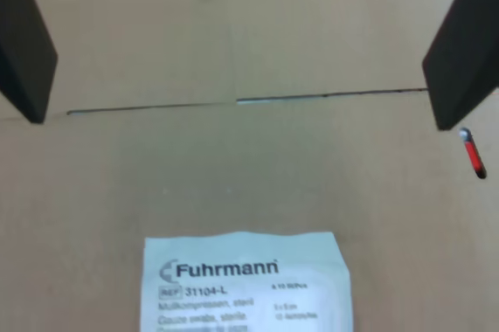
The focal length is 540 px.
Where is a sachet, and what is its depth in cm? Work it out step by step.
Pixel: (247, 284)
Edge pixels: (142, 282), (350, 282)
Size in the image = 350 - 142 = 208 px
True size ≈ 8.5 cm
Distance = focal length × true size / size in the image = 540 × 8.5 / 208 = 22.1 cm
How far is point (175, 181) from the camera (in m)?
0.245
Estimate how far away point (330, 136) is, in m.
0.262
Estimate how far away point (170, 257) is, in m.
0.225
